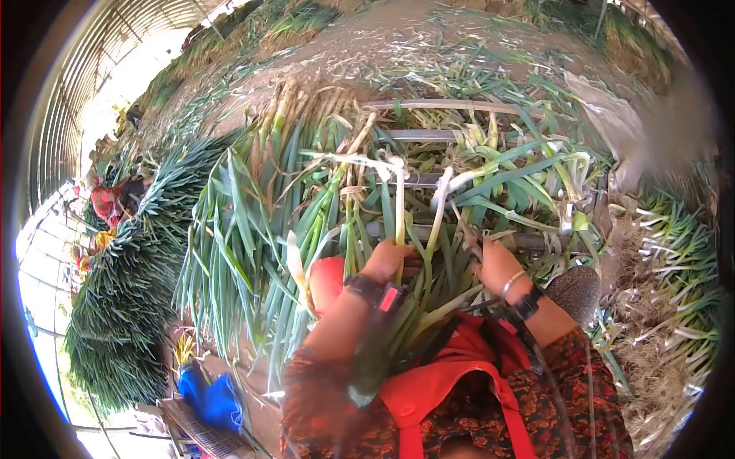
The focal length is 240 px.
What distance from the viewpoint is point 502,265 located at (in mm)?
380

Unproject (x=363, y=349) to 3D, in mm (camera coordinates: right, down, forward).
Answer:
(-21, 178, 337)

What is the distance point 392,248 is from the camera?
422mm

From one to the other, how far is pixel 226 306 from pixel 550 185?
958 mm

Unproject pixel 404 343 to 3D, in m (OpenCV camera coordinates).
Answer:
(0.051, 0.194, 0.391)

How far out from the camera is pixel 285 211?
0.60 meters

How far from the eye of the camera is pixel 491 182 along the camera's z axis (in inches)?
21.37

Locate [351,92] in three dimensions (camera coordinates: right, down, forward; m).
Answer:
(-0.108, -0.605, 0.862)

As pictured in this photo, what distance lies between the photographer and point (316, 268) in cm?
49.5

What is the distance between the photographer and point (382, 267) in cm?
39.4

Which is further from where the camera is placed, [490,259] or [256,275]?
[256,275]

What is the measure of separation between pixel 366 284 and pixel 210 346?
44.34 inches

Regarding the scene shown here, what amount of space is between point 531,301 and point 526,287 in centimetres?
2.7

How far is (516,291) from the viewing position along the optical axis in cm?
32.9

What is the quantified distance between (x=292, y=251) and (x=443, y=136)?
0.57 metres

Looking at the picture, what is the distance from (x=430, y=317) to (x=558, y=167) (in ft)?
1.83

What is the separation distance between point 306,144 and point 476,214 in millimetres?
567

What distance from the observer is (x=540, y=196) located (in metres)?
0.51

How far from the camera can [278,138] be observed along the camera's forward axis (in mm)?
669
